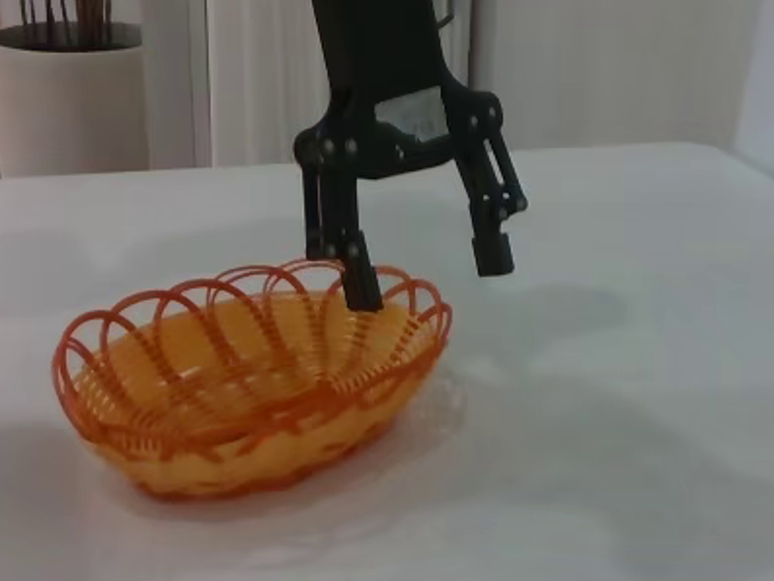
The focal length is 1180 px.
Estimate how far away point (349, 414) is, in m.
0.452
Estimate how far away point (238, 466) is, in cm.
43.3
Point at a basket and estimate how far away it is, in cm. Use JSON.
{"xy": [229, 385], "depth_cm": 53.6}
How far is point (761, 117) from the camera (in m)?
0.876
